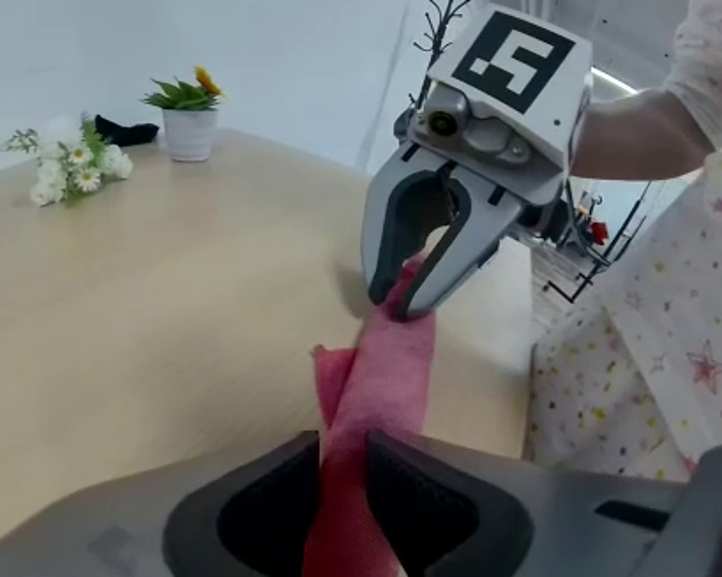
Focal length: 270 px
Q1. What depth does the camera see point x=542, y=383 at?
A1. 19.5 centimetres.

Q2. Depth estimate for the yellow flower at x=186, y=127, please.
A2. 37.7 centimetres.

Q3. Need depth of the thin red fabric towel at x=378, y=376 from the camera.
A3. 14.3 centimetres.

